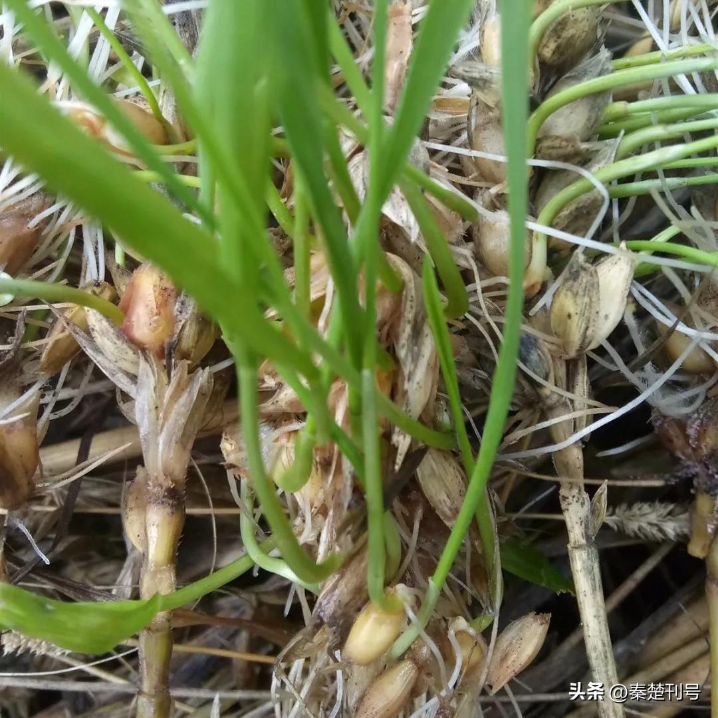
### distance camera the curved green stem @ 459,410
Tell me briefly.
In this image, the depth of the curved green stem @ 459,410 is roughly 8.4 centimeters.

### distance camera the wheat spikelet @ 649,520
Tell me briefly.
In this image, the depth of the wheat spikelet @ 649,520 is roughly 11.1 centimeters.

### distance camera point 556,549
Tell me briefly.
In this image, the depth of point 556,549 is roughly 12.3 centimeters.

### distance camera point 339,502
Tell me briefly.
In this image, the depth of point 339,502 is roughly 8.5 centimeters.

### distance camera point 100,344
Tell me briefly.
In this image, the depth of point 100,344 is roughly 9.3 centimeters.

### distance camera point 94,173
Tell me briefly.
In this image, the depth of point 94,173 is roughly 5.3 centimeters.

